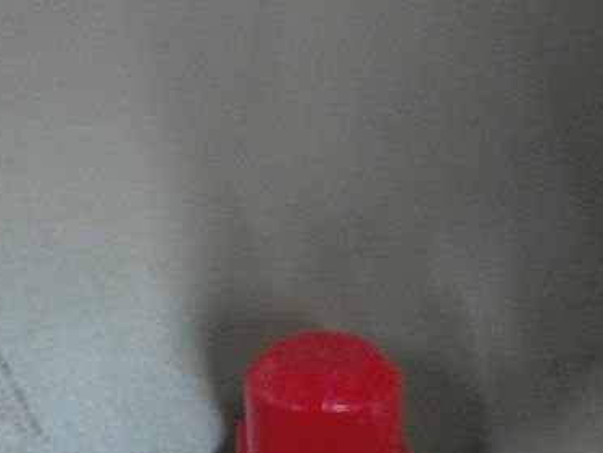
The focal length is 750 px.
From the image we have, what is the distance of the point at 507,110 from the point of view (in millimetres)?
136

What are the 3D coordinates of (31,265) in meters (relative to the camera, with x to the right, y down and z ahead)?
(-0.052, 0.007, 0.141)

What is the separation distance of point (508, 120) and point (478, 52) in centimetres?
1.3

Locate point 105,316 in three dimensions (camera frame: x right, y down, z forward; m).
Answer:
(-0.038, 0.018, 0.144)

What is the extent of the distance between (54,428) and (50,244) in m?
0.039

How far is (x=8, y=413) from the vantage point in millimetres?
149

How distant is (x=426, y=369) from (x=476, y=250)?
25 millimetres

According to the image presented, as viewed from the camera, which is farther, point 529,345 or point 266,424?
point 529,345

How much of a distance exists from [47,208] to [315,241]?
0.051 metres

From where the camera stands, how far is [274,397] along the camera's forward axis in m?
0.118

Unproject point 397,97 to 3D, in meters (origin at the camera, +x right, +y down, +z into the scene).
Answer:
(0.017, -0.023, 0.135)

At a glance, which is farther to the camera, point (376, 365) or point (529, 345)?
point (529, 345)

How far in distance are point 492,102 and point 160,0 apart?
6.1 cm

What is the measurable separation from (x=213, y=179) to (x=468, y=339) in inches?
2.26

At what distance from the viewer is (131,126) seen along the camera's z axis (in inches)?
5.34

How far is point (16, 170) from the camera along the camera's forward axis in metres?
0.137

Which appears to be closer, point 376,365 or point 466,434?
point 376,365

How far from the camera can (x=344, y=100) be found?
13.5 cm

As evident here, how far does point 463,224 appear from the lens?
0.140 m

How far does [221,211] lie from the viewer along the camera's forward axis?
13.9 centimetres

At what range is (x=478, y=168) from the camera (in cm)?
13.8
